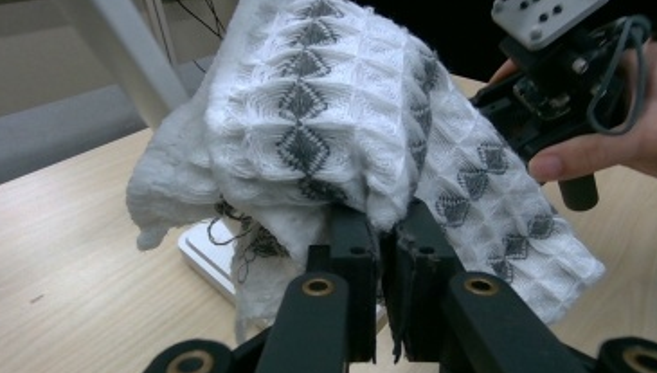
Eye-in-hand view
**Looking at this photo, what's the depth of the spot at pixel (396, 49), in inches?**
roughly 3.9 inches

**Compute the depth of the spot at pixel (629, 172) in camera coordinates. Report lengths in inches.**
roughly 16.0 inches

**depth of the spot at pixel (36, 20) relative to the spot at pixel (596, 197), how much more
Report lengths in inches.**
roughly 40.6 inches

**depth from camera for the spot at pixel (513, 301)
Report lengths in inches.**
roughly 2.5 inches

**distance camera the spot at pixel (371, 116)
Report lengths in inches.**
roughly 3.6 inches

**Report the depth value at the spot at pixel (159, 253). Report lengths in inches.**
roughly 13.2 inches

